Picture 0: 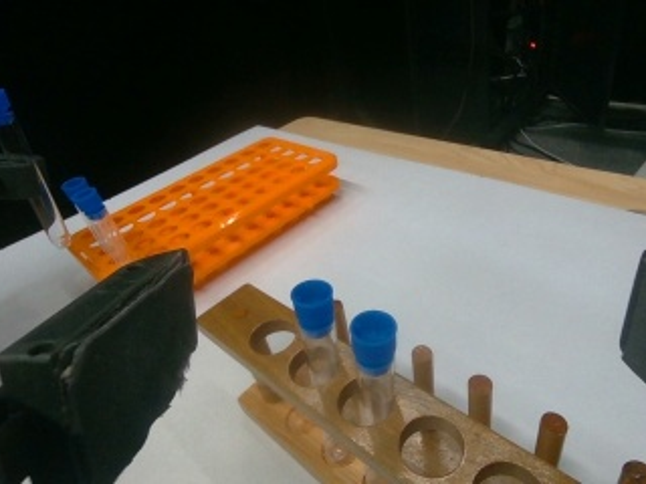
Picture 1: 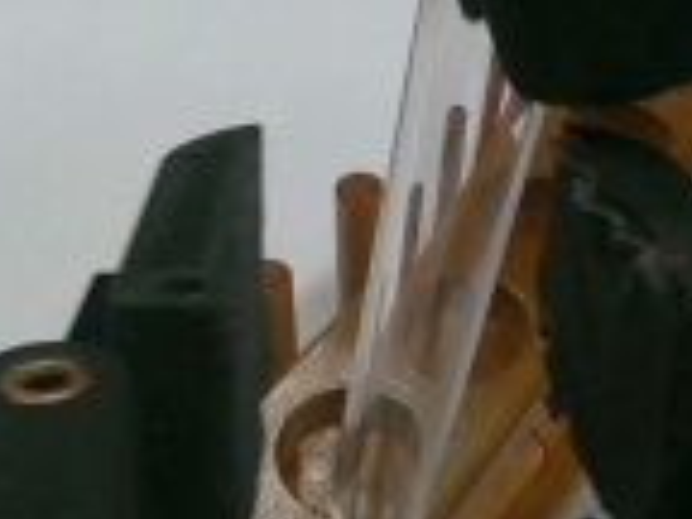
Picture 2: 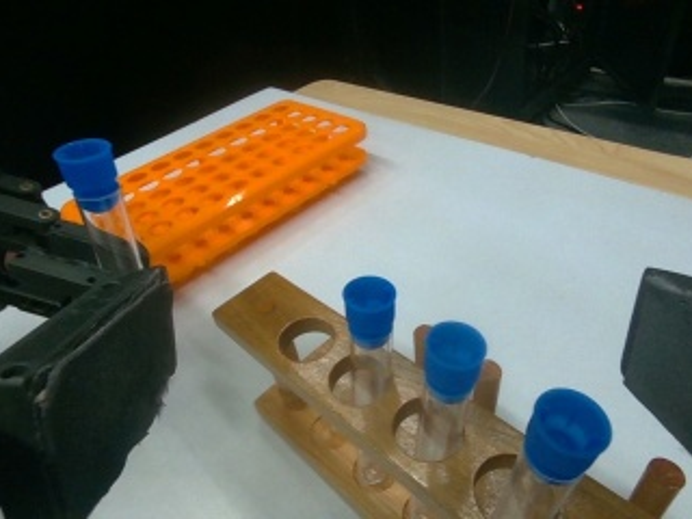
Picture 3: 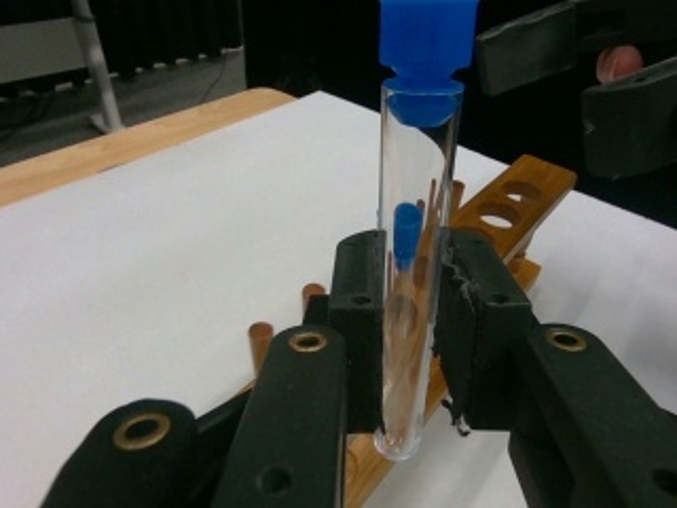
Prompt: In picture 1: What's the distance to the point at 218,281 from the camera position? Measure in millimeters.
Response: 80 mm

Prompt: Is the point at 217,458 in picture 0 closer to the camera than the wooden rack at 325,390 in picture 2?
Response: no

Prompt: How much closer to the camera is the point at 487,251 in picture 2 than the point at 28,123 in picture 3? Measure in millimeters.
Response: 1427 mm

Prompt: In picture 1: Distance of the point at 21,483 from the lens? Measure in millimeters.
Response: 63 mm

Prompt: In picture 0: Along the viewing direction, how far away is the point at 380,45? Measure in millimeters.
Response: 1567 mm

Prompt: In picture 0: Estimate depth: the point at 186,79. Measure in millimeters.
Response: 1144 mm

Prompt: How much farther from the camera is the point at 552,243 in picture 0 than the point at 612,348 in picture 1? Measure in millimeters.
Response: 262 mm

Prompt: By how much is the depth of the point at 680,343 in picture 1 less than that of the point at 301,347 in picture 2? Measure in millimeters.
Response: 222 mm

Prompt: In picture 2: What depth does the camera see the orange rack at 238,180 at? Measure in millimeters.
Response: 374 mm

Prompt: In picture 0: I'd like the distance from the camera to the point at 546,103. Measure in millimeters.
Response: 2028 mm

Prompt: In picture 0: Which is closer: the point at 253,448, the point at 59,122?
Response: the point at 253,448

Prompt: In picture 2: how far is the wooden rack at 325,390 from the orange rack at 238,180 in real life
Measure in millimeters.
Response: 247 mm

